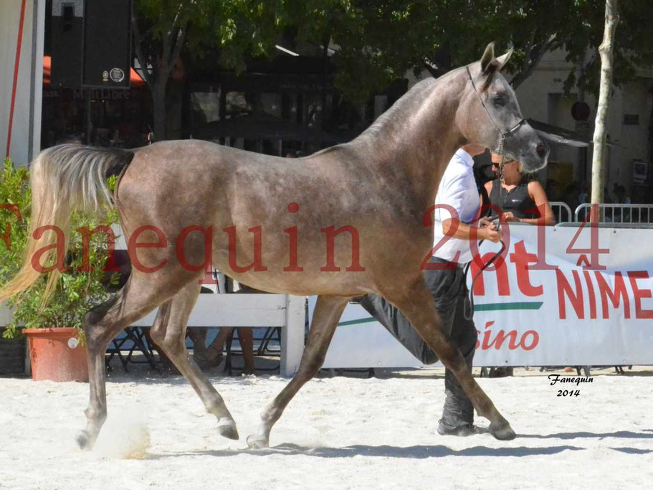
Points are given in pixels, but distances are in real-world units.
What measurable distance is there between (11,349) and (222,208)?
6.39 metres

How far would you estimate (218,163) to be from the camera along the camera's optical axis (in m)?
10.9

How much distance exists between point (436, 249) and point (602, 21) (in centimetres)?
2324

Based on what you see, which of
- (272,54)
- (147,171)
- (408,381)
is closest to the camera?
(147,171)

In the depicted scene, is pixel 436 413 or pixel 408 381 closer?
pixel 436 413

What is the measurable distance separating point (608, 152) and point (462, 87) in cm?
3791

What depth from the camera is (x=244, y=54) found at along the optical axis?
37.2 meters

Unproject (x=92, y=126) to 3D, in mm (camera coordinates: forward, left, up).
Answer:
(37166, 4258, 2149)

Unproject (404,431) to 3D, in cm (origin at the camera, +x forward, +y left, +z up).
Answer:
(1284, -49, -117)

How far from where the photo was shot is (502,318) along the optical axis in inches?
686

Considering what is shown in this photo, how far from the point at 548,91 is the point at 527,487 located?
133ft

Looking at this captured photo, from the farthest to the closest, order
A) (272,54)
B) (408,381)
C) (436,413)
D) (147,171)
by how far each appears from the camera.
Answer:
(272,54) > (408,381) > (436,413) > (147,171)

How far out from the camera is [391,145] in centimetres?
1142

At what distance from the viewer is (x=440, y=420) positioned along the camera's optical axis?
1281cm

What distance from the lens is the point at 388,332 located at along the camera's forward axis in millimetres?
17050

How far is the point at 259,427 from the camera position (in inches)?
454

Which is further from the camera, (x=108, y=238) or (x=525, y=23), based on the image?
(x=525, y=23)

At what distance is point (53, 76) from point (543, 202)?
16.7 ft

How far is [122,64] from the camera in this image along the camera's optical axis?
19.1 metres

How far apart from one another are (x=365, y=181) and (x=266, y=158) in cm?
56

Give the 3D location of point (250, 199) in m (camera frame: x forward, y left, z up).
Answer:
(10.83, 0.40, 0.24)

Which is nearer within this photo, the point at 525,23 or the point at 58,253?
the point at 58,253

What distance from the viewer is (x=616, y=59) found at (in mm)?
37465
